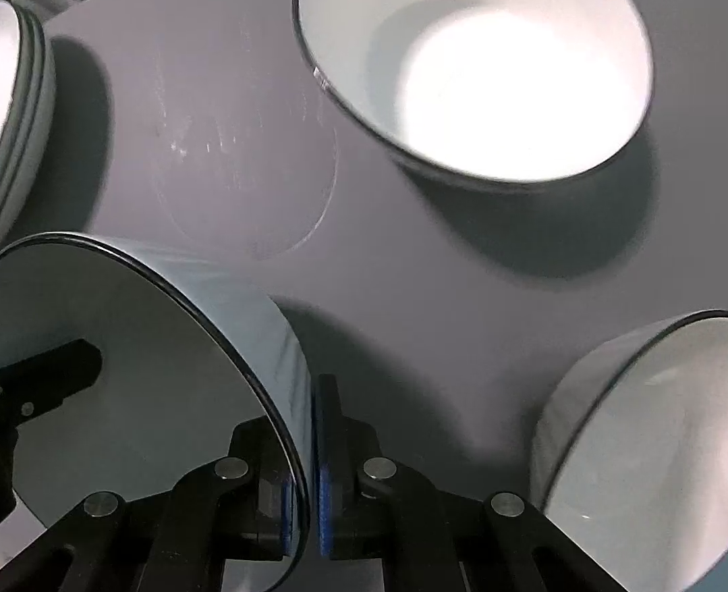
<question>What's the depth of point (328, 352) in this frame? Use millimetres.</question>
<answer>176</answer>
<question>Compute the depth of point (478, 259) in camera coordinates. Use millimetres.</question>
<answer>170</answer>
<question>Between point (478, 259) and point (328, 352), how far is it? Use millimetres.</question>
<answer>74</answer>
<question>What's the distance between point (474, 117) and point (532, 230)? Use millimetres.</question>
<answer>54</answer>
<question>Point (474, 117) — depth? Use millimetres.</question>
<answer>163</answer>
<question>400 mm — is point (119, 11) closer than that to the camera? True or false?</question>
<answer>true</answer>
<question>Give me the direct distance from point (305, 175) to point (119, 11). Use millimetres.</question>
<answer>172</answer>
